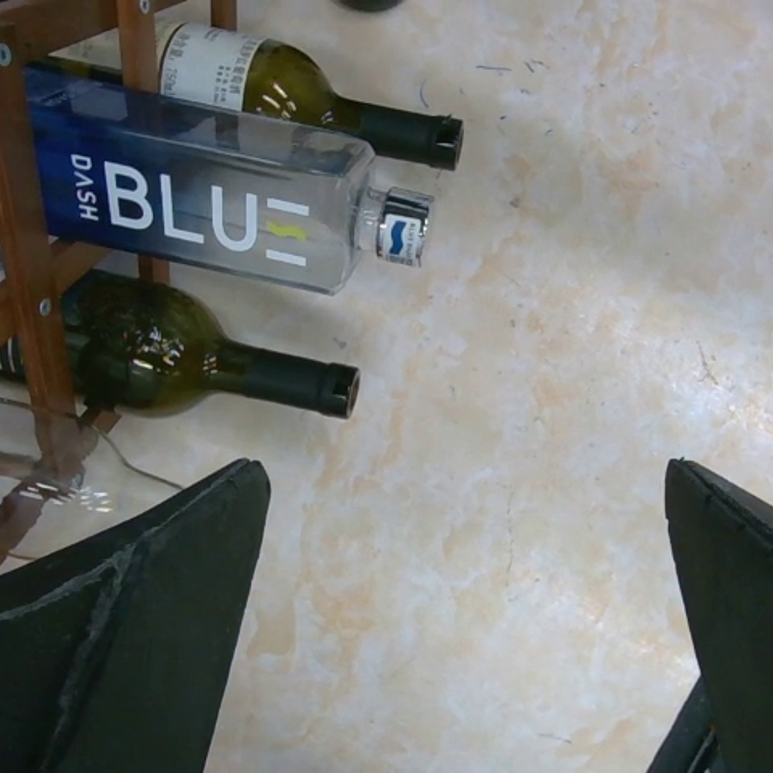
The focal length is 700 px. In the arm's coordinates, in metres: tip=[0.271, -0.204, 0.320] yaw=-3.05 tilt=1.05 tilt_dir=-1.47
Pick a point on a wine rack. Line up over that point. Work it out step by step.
Wine rack: at (15, 194)
Going straight down, the gripper lands at: (474, 504)
Offset right in the image ≈ -0.178 m
Offset up in the image ≈ 0.116 m
Image right, in the arm's axes = (cos(yaw), sin(yaw)) = (cos(-3.05), sin(-3.05)) = (-0.996, -0.091)
Image up, in the arm's axes = (-sin(yaw), cos(yaw)) = (0.091, -0.996)
Move = offset right · image right + offset up · image up = -0.178 · (-0.996, -0.091) + 0.116 · (0.091, -0.996) = (0.188, -0.099) m
Target = tip + move = (0.271, -0.204) + (0.188, -0.099) = (0.459, -0.303) m
Length of the move = √(0.188² + (-0.099)²) = 0.212 m
Lined up before the move (within 0.02 m)? 0.212 ≥ 0.02, so no
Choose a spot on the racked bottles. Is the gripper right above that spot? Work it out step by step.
Racked bottles: at (171, 347)
Going straight down, the gripper lands at: (474, 504)
Offset right in the image ≈ -0.156 m
Offset up in the image ≈ 0.079 m
Image right, in the arm's axes = (cos(yaw), sin(yaw)) = (cos(-3.05), sin(-3.05)) = (-0.996, -0.091)
Image up, in the arm's axes = (-sin(yaw), cos(yaw)) = (0.091, -0.996)
Move = offset right · image right + offset up · image up = -0.156 · (-0.996, -0.091) + 0.079 · (0.091, -0.996) = (0.163, -0.064) m
Target = tip + move = (0.271, -0.204) + (0.163, -0.064) = (0.434, -0.268) m
Length of the move = √(0.163² + (-0.064)²) = 0.175 m
Lined up (within 0.02 m)? 0.175 ≥ 0.02, so no
